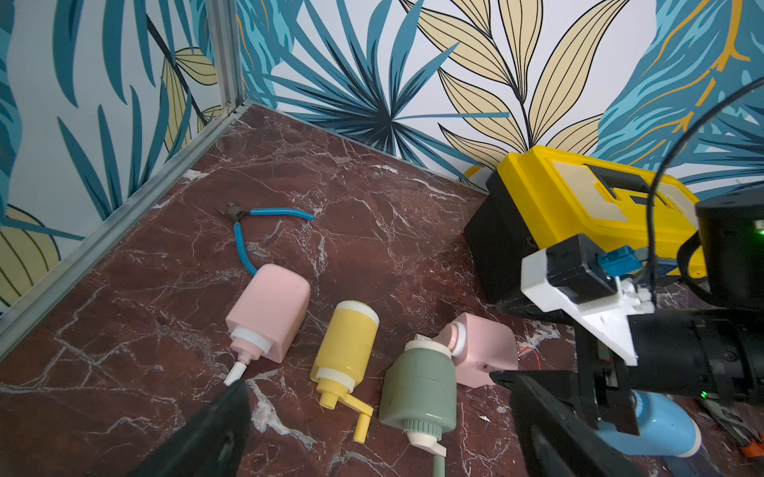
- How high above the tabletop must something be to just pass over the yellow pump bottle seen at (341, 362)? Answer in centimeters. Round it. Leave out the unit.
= 9
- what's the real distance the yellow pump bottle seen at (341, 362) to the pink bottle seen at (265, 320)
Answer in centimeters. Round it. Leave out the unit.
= 7
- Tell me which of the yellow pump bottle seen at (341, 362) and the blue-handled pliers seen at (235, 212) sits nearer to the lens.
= yellow pump bottle
